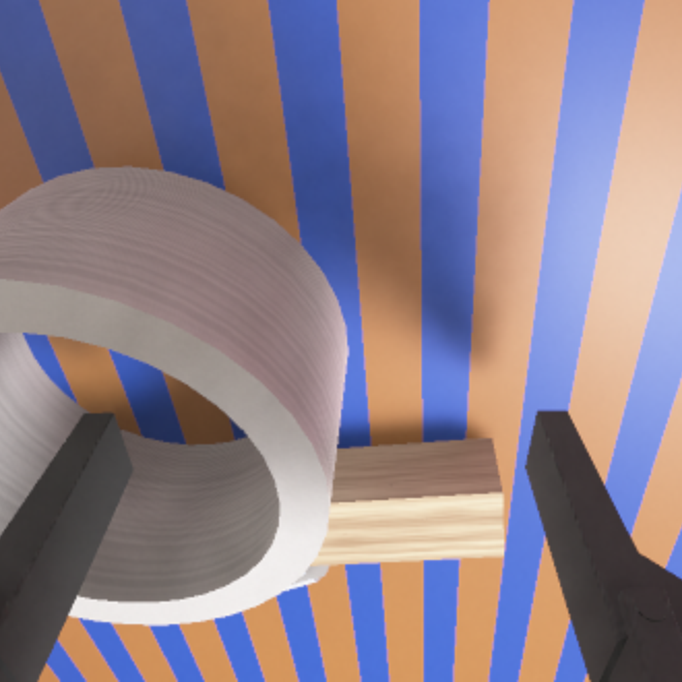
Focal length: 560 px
How far is the roll of tape at pixel 7,418 displaced sideways from the gripper fingers, in centimeters?
For the roll of tape at pixel 7,418: 8.1 cm left.

Along the gripper's pointing direction, how far is the fingertip plane from the block at pixel 414,503, in centimeters?
Roughly 0.7 cm.

Am I to the right of the block at pixel 414,503, meaning I should slide left? Return a boolean.
false

How far off is pixel 352,205 from the hand's fingertips, in centimeters?
About 5.3 cm from pixel 352,205.

Along the approach direction, how far must the gripper still advance to reach the roll of tape at pixel 7,418, in centimeters?
That'd be 1.2 cm.

